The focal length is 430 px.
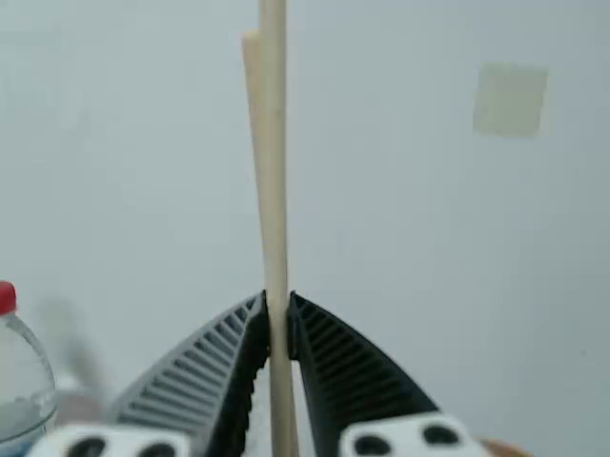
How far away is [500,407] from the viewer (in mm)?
413

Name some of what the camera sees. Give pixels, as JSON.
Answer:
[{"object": "upright chopstick", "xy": [274, 143]}, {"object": "red cap", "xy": [7, 296]}]

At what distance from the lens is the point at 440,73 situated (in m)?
0.321
